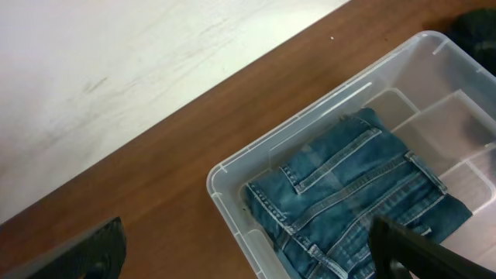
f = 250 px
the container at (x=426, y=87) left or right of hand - right
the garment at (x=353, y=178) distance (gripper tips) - 11 inches
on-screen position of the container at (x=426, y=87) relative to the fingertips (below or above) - above
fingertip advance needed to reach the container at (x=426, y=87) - 13 inches
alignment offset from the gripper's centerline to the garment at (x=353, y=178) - right by 6 inches and down by 5 inches
